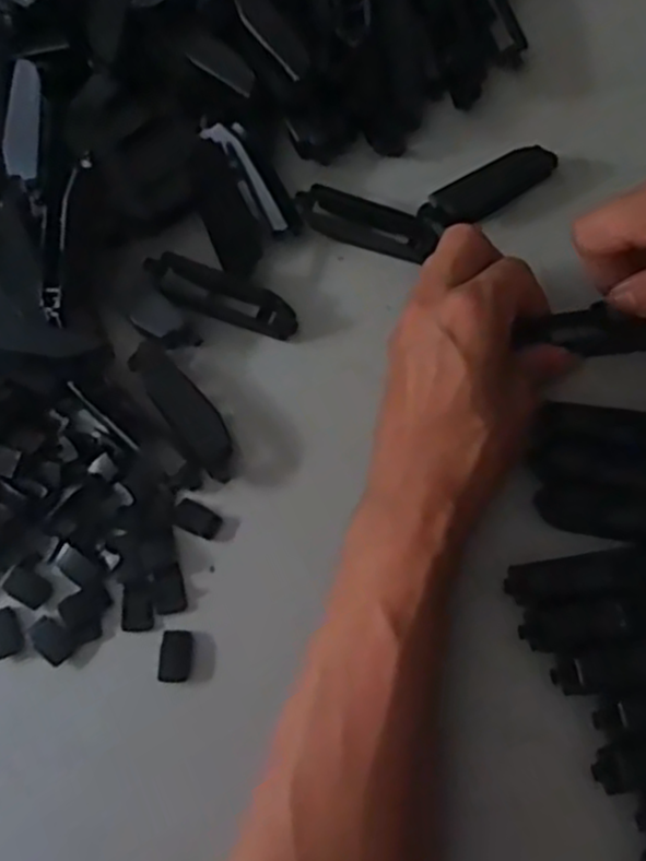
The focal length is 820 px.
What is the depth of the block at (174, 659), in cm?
34.1
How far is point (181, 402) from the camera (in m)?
0.373
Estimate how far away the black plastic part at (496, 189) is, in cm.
41.1
